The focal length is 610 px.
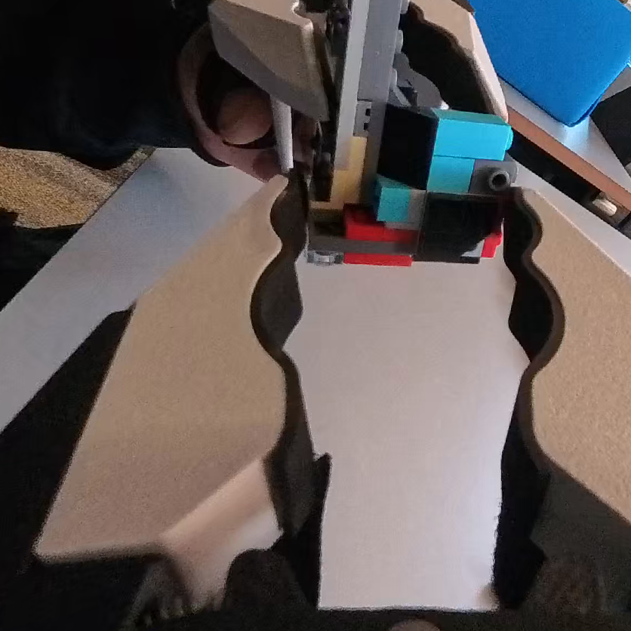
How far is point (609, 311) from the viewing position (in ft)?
0.292

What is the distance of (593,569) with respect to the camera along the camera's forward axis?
0.218ft

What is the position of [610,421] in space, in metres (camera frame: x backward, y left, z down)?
(-0.074, -0.038, 0.013)

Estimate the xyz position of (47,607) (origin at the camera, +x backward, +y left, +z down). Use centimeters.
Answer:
(-6.6, 2.4, 2.6)

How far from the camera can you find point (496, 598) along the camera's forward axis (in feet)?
0.834

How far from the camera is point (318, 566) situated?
0.225 meters

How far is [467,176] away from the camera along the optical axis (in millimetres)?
125

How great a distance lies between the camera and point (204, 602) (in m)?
0.074

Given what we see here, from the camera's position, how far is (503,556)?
265 mm

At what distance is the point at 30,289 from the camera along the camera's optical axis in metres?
0.243

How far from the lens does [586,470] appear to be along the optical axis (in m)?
0.069
